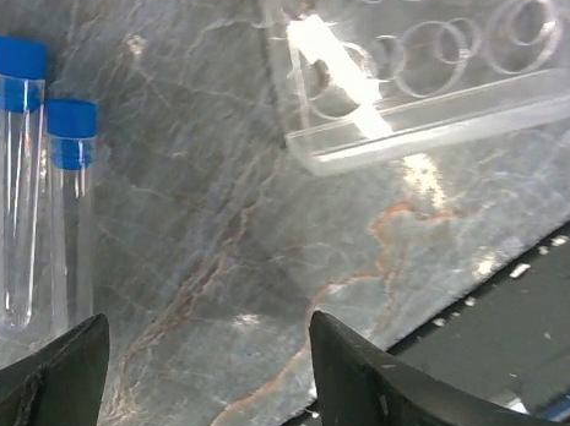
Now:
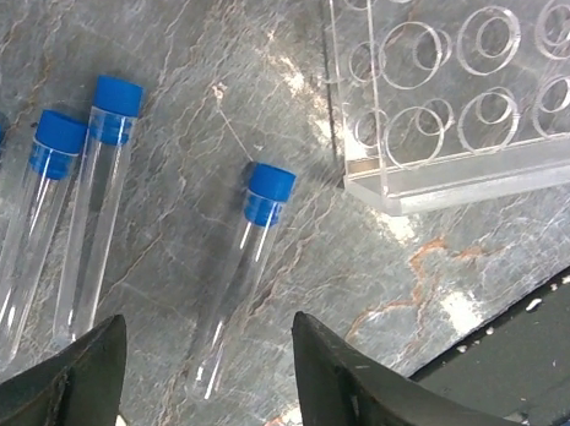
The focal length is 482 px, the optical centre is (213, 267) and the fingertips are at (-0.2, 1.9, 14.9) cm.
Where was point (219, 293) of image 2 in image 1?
[161, 270]
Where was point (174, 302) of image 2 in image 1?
[114, 282]
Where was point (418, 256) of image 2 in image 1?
[381, 221]
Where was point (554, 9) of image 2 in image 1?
out of view
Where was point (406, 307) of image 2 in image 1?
[372, 278]
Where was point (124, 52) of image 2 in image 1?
[25, 7]
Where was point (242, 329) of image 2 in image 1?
[190, 308]
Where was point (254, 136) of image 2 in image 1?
[181, 95]
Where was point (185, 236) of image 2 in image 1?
[117, 210]
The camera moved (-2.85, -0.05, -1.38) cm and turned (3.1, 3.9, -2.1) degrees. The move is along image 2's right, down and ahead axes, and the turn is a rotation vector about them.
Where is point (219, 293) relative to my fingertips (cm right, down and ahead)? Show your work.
Same point in image 1: (161, 270)
Lens distortion: small
Corrected for the turn = (161, 270) rotated by (-3.1, -3.9, 2.1) degrees = (127, 294)
Disparity in x = 127 - 219 = -92 px
Pixels from centre = 127 - 213 = -86 px
Depth = (focal length * move right - pixels from centre * move ahead) / disparity = (482 * (-2.85) - (-86) * (-1.38)) / (-92) = (-1373.7 - 118.68) / (-92) = -1492.38 / (-92) = 16.2 cm
Right of the camera = (x - centre x) * depth / focal length = (219 - 213) * 16.2 / 482 = 0.2 cm
Down from the camera = (y - centre y) * depth / focal length = (293 - 267) * 16.2 / 482 = 0.9 cm
Offset = (right, down, depth) - fingertips = (0.2, 0.9, 16.2) - (-0.2, 1.9, 14.9) = (0.4, -1.0, 1.3) cm
Between the fingers? no
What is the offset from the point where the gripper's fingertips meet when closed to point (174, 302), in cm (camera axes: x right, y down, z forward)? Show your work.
Same point in image 1: (114, 282)
Lens distortion: small
Corrected for the turn = (114, 282) rotated by (-3.1, -3.9, 2.1) degrees = (78, 304)
Disparity in x = 78 - 174 = -96 px
Pixels from centre = 78 - 213 = -135 px
Depth = (focal length * move right - pixels from centre * move ahead) / disparity = (482 * (-2.85) - (-135) * (-1.38)) / (-96) = (-1373.7 - 186.3) / (-96) = -1560 / (-96) = 16.2 cm
Right of the camera = (x - centre x) * depth / focal length = (174 - 213) * 16.2 / 482 = -1.3 cm
Down from the camera = (y - centre y) * depth / focal length = (302 - 267) * 16.2 / 482 = 1.2 cm
Offset = (right, down, depth) - fingertips = (-1.3, 1.2, 16.2) - (-0.2, 1.9, 14.9) = (-1.1, -0.7, 1.3) cm
Between the fingers? maybe
